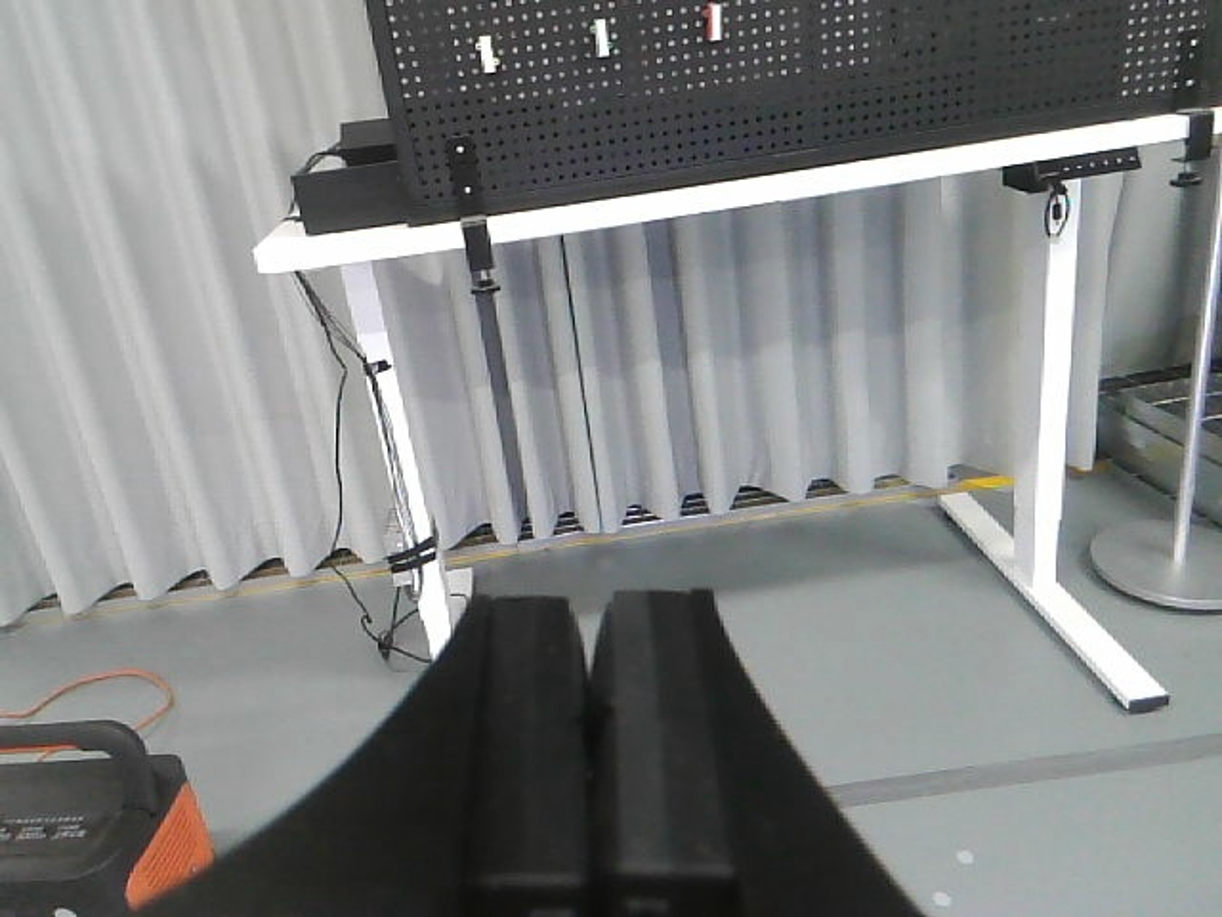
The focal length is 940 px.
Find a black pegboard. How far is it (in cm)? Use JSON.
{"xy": [812, 81], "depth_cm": 109.6}
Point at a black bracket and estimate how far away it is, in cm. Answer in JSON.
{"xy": [461, 148], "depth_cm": 107.6}
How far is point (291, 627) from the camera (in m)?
1.863
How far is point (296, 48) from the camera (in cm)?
169.4
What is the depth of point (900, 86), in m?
1.106
